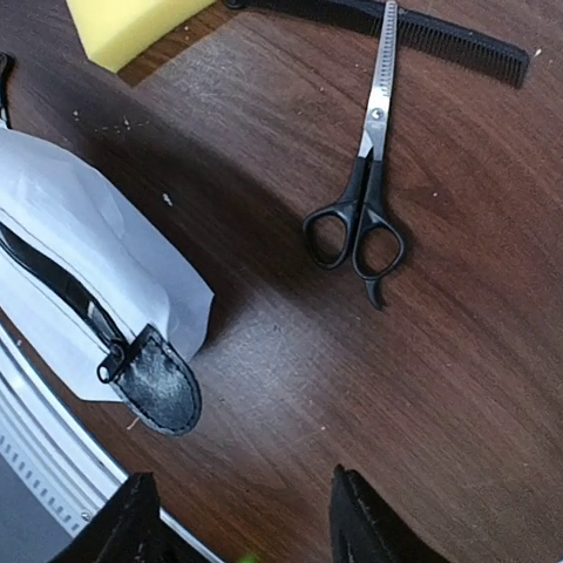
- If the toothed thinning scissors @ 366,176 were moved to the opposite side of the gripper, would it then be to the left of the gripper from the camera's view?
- yes
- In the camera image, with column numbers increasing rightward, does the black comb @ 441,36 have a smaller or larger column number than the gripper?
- larger
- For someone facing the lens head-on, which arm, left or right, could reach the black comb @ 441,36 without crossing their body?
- left
